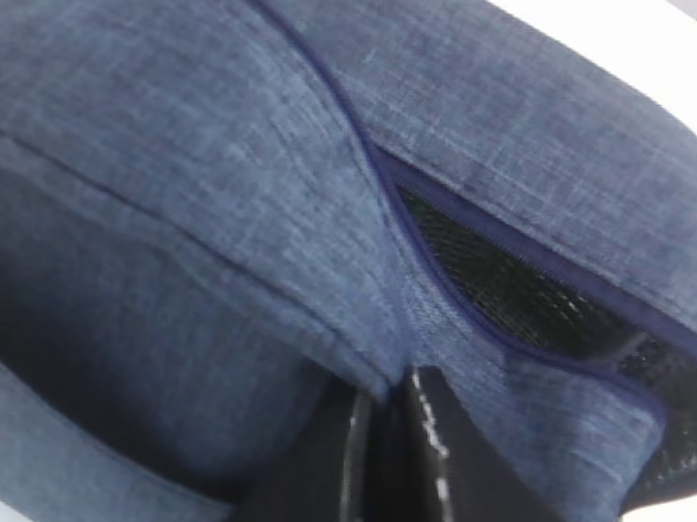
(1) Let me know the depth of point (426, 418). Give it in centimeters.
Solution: Close to 10.1 centimeters.
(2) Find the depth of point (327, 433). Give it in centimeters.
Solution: Somewhere near 9.5 centimeters.
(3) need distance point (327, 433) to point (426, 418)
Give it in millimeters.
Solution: That's roughly 16 millimeters.
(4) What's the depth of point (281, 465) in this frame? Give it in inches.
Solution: It's roughly 3.6 inches from the lens.
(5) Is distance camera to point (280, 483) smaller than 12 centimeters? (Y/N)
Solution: Y
